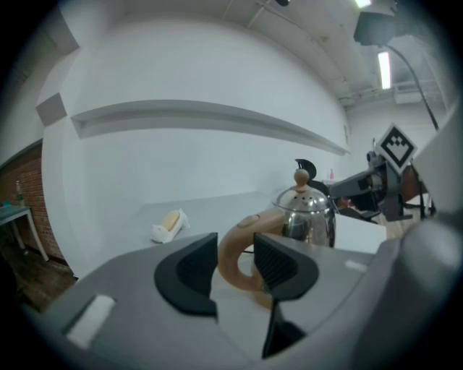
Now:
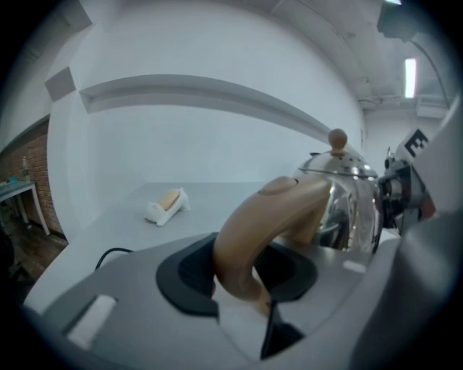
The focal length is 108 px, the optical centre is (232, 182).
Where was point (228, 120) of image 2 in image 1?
[217, 138]
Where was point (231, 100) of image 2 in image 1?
[218, 119]
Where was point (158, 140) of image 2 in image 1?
[153, 163]
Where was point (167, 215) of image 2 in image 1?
[171, 235]
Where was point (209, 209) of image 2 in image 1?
[207, 225]
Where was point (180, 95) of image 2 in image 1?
[170, 118]
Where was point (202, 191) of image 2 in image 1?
[199, 208]
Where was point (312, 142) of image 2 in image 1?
[298, 147]
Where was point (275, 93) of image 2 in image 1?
[258, 108]
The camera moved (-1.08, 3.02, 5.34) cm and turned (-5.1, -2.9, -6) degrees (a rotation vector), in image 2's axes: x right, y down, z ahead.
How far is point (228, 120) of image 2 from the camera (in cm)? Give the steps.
Same point in image 1: (217, 138)
Lens distortion: too large to triangulate
Estimated depth ≈ 75.5 cm
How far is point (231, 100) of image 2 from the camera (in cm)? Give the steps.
Same point in image 1: (218, 119)
Lens distortion: too large to triangulate
Estimated depth ≈ 71.9 cm
